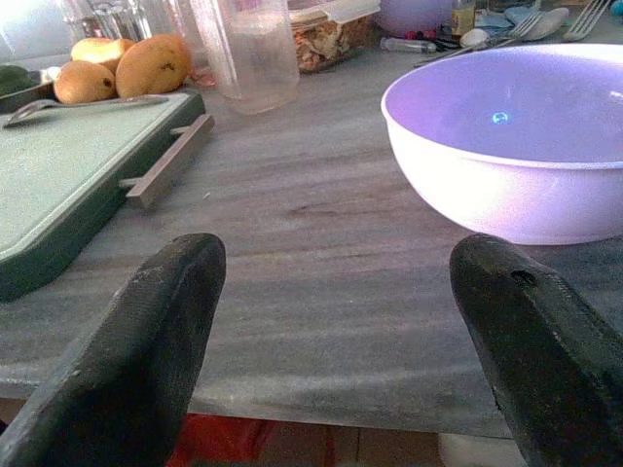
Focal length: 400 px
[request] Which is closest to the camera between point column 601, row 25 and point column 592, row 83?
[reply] point column 592, row 83
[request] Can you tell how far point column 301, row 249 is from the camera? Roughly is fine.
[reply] 21 cm
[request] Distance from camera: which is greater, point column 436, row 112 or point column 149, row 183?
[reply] point column 149, row 183
